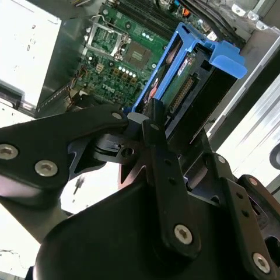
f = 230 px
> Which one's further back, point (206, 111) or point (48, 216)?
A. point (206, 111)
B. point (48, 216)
A. point (206, 111)
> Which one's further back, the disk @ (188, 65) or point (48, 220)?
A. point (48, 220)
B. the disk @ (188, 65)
B. the disk @ (188, 65)
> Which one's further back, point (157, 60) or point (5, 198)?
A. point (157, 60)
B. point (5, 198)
A. point (157, 60)
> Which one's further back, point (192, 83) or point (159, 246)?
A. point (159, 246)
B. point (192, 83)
B. point (192, 83)
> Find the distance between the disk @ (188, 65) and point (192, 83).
0.016 meters
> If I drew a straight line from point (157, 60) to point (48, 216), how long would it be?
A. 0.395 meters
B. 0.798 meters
A. 0.395 meters
